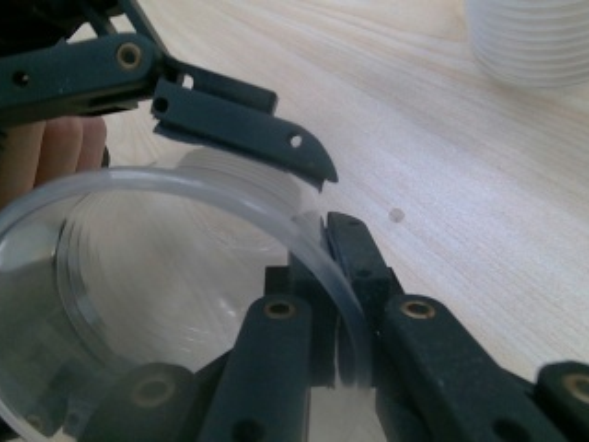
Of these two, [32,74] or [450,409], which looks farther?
[32,74]

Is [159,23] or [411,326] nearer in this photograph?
[411,326]

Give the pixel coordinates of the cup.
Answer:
(155, 277)

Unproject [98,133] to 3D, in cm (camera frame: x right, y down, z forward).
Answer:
(-7.0, -3.1, 14.1)

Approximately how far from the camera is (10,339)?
0.264 feet

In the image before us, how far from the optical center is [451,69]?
0.185 meters

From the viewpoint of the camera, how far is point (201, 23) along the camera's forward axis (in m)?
0.302

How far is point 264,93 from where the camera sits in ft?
0.288

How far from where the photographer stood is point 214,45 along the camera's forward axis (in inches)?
11.07

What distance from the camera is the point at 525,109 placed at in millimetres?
162

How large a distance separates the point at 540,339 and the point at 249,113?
118 mm

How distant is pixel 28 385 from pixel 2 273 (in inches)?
0.93

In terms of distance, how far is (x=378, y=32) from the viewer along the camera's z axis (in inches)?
8.45

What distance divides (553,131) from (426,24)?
88mm

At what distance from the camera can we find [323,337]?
0.254 feet

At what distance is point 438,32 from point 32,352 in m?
0.208

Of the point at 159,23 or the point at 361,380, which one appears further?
the point at 159,23

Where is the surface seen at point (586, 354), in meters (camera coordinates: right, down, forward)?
(0.089, 0.041, 0.123)
